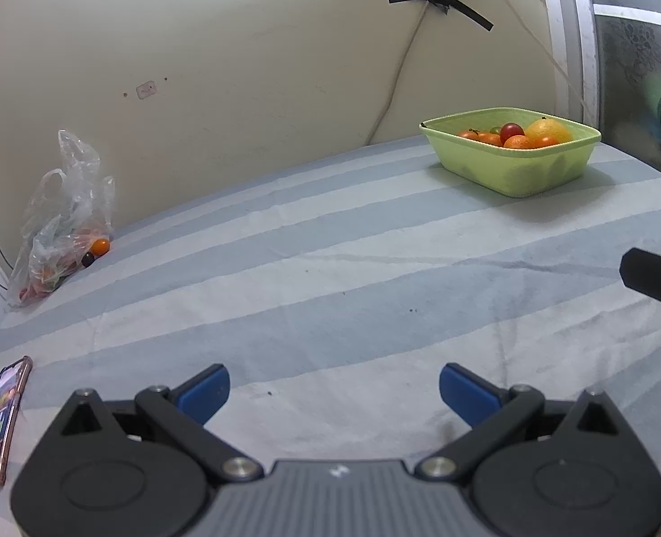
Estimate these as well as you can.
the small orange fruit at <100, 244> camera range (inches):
17.8
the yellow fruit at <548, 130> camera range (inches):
10.5
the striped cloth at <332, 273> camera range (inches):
9.9
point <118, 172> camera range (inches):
19.1
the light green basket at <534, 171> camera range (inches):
9.8
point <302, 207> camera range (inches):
14.3
